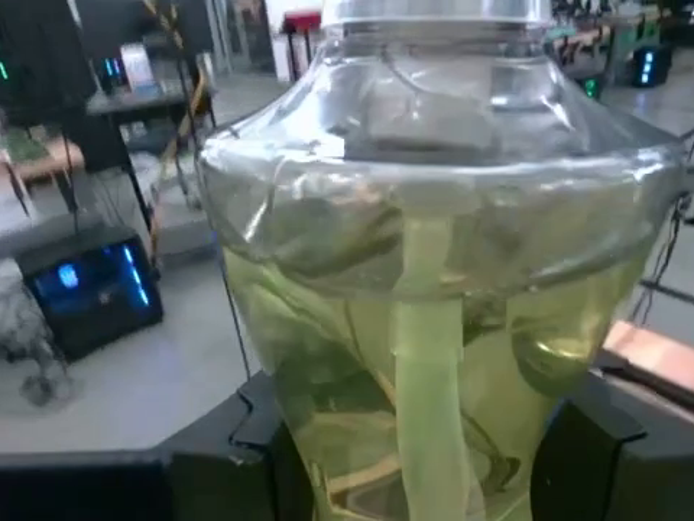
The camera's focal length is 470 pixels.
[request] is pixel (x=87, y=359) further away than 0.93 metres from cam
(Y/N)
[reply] Y
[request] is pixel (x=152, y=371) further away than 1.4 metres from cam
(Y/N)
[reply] Y
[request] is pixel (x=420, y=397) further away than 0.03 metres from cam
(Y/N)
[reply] Y
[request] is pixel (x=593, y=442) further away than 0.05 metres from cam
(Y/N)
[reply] Y
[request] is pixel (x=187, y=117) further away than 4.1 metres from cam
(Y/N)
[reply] N
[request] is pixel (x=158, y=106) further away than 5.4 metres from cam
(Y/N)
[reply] N
